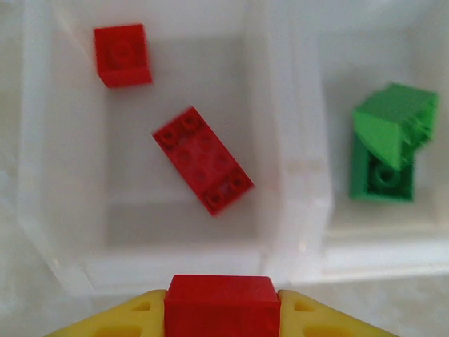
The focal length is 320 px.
Between the claim that the green brick seen at (395,120) is further left than the small red lego seen at (122,46) and the claim that the small red lego seen at (122,46) is further left than the green brick seen at (395,120), which is mistaken, the first claim or the second claim?
the first claim

With scissors working up from the picture's bottom, which of the small red lego seen at (122,46) or the green brick seen at (395,120) do they reach first?
the green brick

From the camera's angle, does the green brick seen at (395,120) head right if it's pushed away from the small red lego seen at (122,46)?
yes

